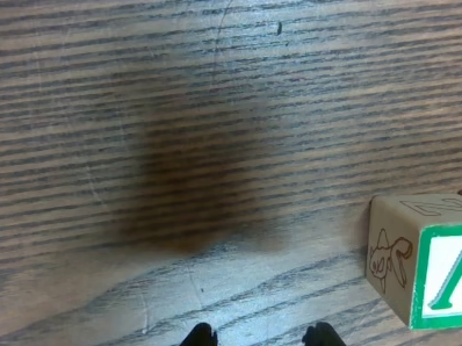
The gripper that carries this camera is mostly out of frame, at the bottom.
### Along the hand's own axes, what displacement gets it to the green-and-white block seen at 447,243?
49 millimeters to the right; 23 millimeters up; 10 millimeters forward.

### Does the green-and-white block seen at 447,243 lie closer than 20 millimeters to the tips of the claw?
No.

